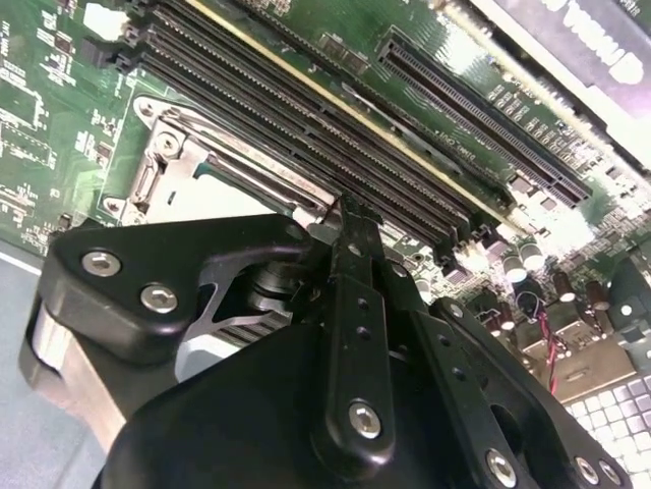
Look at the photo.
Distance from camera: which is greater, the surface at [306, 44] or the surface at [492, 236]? The surface at [492, 236]
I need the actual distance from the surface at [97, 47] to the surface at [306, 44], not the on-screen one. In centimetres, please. Around 6.3 centimeters
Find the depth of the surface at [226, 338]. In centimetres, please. Around 23.6 centimeters
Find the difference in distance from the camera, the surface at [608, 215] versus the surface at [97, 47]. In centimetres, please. Around 3.6 centimeters
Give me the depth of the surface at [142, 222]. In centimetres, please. Around 17.9 centimeters
